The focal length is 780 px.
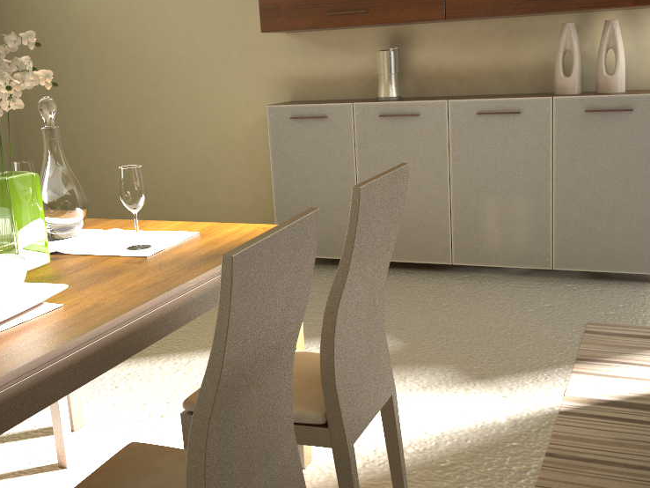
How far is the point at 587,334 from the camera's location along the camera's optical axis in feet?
11.5

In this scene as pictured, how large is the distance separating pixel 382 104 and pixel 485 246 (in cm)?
102

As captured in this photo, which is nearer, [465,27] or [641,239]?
[641,239]

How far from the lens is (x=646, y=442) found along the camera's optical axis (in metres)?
2.54

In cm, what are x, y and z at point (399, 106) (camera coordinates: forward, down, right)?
(450, -80, 43)

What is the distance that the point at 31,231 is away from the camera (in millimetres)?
2047

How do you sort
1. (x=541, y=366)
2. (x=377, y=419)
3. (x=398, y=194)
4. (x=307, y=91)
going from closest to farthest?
1. (x=398, y=194)
2. (x=377, y=419)
3. (x=541, y=366)
4. (x=307, y=91)

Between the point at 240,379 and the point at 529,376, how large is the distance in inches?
81.7

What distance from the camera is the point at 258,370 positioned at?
1.38 meters

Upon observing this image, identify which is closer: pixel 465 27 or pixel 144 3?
pixel 465 27

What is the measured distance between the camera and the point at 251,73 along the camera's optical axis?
521cm

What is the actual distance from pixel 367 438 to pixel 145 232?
1.03m

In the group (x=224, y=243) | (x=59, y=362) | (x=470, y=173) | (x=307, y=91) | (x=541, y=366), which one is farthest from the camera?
(x=307, y=91)

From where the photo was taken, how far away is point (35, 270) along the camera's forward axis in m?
2.05

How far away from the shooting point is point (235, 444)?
4.45 ft

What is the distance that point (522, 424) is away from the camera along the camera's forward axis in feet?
8.97

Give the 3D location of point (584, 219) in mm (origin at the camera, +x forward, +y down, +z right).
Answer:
(4242, -133, 1425)

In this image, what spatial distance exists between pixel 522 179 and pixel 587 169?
0.35m

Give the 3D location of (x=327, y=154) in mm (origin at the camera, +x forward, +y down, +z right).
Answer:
(4758, -547, 17)

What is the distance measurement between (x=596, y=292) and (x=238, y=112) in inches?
104

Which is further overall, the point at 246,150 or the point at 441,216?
the point at 246,150

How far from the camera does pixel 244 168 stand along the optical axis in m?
5.41

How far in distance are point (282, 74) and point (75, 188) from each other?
295 centimetres
